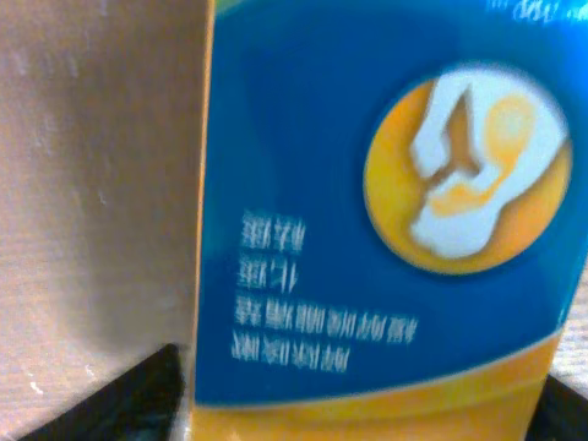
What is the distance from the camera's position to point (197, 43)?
0.087 meters

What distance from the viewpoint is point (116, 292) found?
106mm

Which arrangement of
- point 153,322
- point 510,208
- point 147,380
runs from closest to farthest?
point 510,208
point 147,380
point 153,322

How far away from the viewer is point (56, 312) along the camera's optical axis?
108 mm

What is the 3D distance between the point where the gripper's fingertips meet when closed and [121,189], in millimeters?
63

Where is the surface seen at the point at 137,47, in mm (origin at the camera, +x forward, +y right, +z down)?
(88, -33, -37)

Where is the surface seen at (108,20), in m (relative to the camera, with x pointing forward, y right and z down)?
(0.087, -0.039, -0.042)

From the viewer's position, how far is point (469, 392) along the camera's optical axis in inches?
2.31

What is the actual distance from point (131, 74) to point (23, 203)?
42 mm

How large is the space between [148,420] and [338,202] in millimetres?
64

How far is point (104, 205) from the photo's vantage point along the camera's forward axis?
9.9cm

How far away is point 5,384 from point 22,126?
72 mm

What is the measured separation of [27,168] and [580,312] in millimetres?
144

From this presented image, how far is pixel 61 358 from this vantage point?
11.2cm

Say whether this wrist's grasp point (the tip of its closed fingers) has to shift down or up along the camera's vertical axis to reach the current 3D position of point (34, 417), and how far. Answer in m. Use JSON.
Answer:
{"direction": "down", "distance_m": 0.022}

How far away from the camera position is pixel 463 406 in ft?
0.195

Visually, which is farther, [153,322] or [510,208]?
[153,322]

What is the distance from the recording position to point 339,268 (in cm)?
5.4

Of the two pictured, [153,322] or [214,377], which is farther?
[153,322]

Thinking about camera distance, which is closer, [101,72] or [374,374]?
[374,374]

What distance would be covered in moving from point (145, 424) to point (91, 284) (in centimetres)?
4.0

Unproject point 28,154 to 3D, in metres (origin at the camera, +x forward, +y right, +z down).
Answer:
(0.097, -0.061, -0.015)

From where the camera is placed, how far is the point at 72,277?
4.13 inches

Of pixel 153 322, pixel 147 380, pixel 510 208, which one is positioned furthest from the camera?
pixel 153 322

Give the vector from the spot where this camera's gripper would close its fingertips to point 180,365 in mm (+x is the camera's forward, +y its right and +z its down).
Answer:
(4, -34, 1)

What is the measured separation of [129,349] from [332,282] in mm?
79

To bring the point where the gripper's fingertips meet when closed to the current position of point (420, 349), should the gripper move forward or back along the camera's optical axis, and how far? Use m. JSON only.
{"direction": "back", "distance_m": 0.038}
